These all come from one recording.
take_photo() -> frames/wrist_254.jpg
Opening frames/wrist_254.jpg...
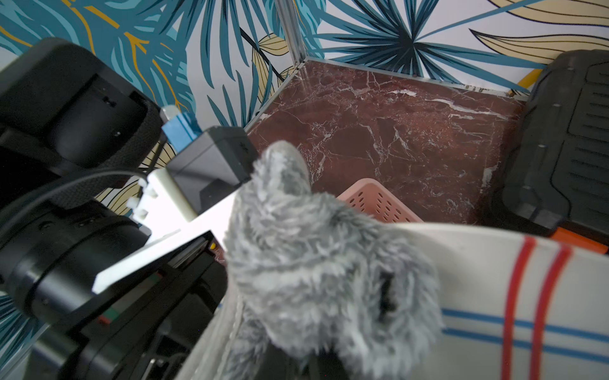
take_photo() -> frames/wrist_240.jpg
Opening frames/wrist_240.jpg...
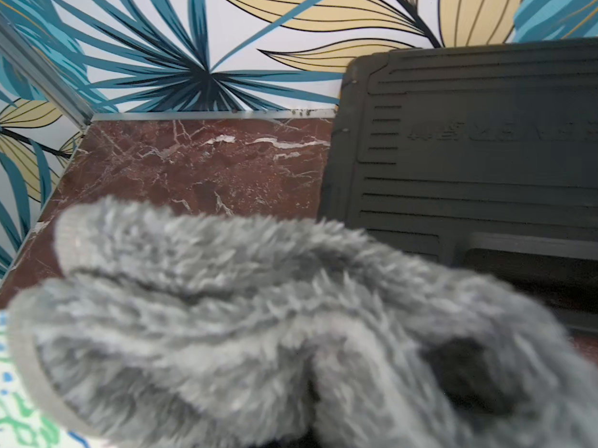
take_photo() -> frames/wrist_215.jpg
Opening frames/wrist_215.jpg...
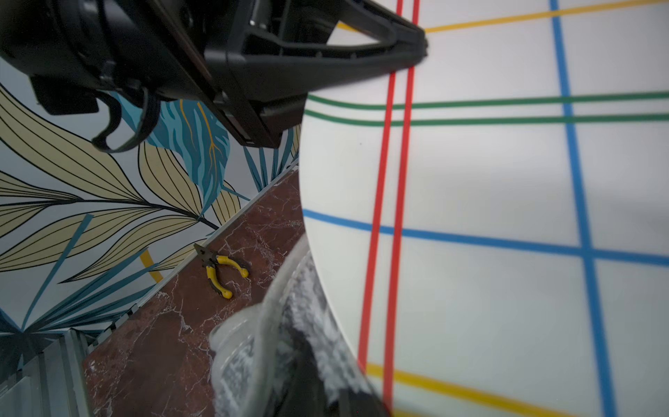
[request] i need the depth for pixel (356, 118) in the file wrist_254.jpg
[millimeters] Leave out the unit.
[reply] 453
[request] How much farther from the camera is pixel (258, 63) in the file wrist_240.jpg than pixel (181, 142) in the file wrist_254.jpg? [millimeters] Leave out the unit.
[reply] 364
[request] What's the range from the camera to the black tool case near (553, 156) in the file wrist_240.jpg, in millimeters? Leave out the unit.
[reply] 292
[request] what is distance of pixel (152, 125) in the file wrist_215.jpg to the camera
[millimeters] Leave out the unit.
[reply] 136
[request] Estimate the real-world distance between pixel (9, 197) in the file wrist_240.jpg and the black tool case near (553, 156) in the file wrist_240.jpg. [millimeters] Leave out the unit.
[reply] 751
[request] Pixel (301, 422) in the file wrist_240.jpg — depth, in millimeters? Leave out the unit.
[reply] 77
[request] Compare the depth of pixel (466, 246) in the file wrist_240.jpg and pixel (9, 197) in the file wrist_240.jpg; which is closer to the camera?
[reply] pixel (466, 246) in the file wrist_240.jpg
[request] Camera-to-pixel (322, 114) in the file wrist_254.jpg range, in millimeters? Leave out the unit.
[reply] 488
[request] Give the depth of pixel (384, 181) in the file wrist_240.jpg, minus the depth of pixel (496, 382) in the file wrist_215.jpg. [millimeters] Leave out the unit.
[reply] 251
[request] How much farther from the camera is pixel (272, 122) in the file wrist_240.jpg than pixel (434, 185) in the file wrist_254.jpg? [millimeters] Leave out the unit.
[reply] 146
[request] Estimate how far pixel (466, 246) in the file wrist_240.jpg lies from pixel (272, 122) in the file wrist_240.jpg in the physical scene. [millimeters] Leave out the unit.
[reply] 323
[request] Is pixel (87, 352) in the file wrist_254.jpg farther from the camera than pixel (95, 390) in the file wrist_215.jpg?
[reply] no
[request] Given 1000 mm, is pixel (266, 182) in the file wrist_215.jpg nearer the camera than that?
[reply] yes
